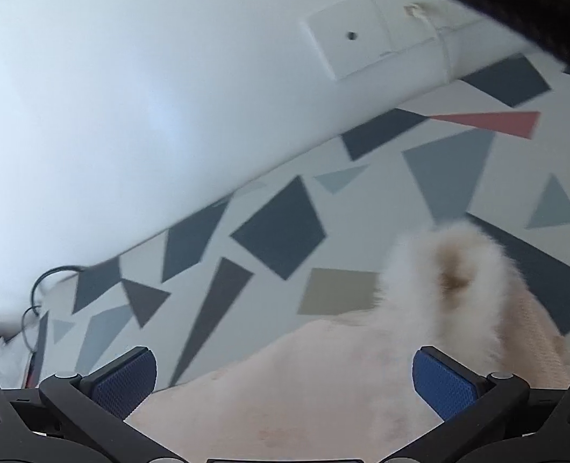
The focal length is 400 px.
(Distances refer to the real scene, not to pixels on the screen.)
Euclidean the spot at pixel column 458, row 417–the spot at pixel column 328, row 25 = 45.6 cm.
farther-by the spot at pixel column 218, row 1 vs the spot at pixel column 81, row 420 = 33.5 cm.
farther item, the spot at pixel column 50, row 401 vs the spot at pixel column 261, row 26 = The spot at pixel column 261, row 26.
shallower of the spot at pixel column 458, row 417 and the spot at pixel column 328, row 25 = The spot at pixel column 458, row 417.
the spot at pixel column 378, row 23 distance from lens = 43.4 cm.
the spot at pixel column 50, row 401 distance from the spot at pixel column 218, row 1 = 44.5 cm.
